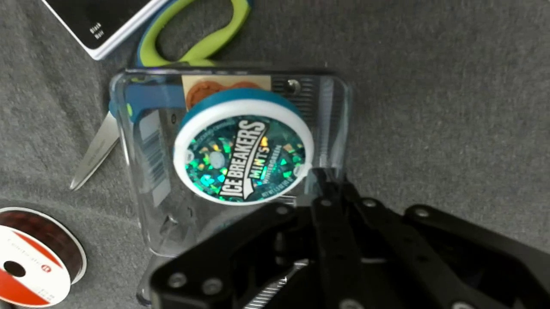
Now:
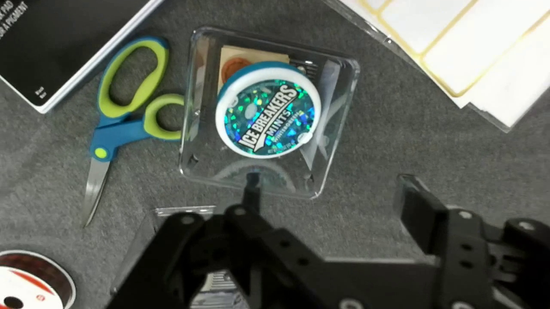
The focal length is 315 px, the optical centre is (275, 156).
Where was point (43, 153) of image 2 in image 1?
[70, 99]
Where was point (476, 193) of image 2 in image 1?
out of view
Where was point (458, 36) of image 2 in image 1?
out of view
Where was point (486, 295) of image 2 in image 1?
on the gripper
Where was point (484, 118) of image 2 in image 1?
out of view
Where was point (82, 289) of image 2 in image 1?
[94, 264]
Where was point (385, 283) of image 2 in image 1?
on the gripper
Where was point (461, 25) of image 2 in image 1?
out of view
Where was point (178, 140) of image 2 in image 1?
hidden
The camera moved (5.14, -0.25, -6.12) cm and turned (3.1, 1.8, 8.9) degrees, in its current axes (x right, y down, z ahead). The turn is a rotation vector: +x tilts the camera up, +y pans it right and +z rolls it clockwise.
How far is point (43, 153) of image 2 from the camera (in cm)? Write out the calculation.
Same point in image 1: (70, 99)
Lens distortion: small
With the camera's turn undone = (70, 99) rotated by (-3.1, -1.8, -8.9) degrees = (52, 149)
Shift in x = 52 - 43 = 9 px, too small to triangulate
Depth ≈ 29.0 cm
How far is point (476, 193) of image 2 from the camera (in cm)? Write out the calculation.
Same point in image 1: out of view, so can't triangulate
Depth ≈ 32.1 cm
